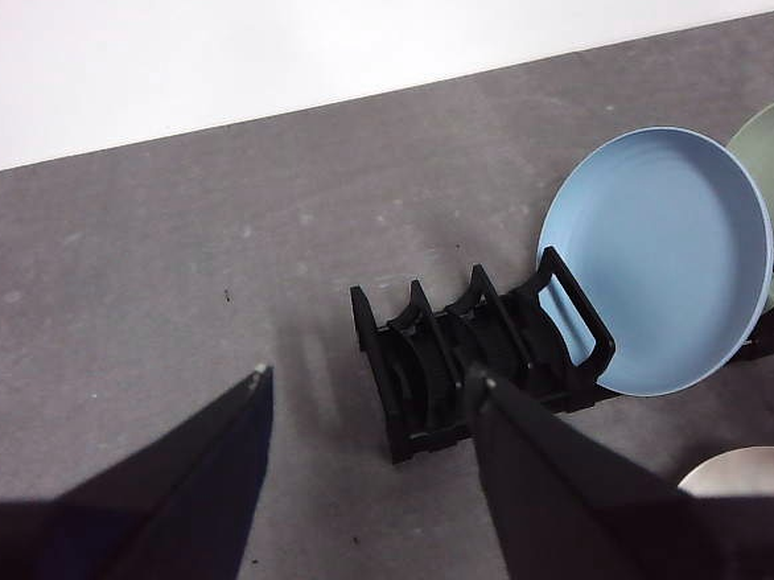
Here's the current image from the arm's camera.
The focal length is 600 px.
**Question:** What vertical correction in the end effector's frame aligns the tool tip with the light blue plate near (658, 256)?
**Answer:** down by 3.5 in

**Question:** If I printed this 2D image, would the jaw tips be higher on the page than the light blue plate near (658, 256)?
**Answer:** no

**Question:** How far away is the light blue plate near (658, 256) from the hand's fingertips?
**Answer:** roughly 16.4 in

